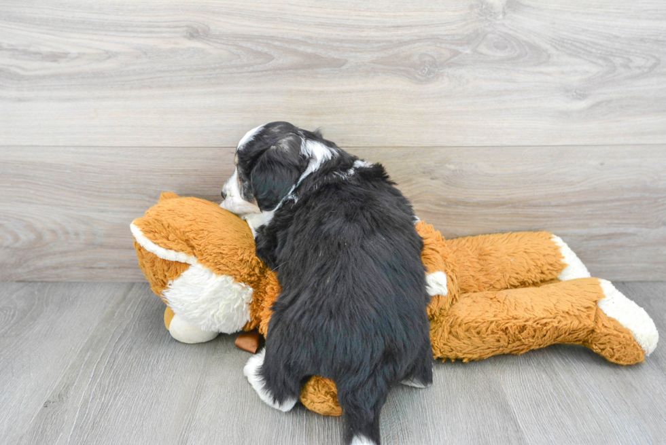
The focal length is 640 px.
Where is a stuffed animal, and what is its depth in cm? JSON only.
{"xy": [457, 278], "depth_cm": 79.3}
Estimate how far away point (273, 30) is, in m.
0.807
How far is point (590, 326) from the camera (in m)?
0.753
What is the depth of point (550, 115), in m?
0.847
